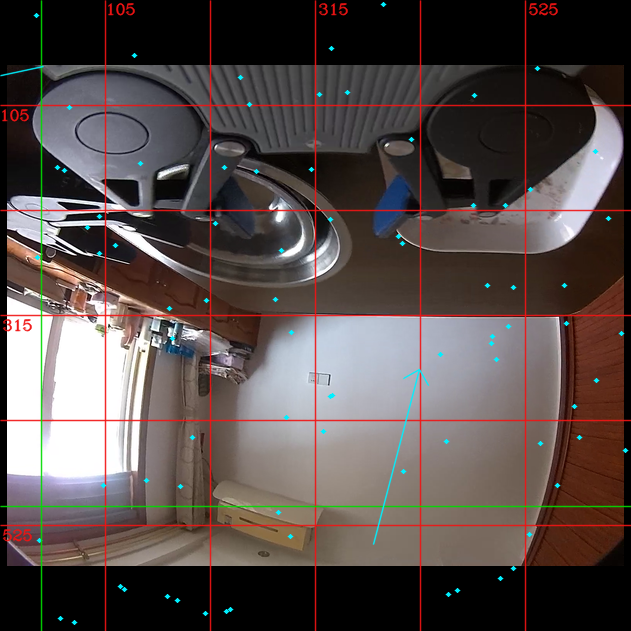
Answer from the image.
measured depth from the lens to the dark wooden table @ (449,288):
34 centimetres
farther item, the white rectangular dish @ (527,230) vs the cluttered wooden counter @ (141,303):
The cluttered wooden counter
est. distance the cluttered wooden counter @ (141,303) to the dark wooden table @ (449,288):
137 centimetres
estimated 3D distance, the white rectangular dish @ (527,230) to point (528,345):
208 centimetres
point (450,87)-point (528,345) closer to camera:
Point (450,87)
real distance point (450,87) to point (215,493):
244 centimetres
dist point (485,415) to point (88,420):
266 centimetres
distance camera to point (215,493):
176 centimetres
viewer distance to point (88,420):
129 centimetres
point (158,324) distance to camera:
158 centimetres
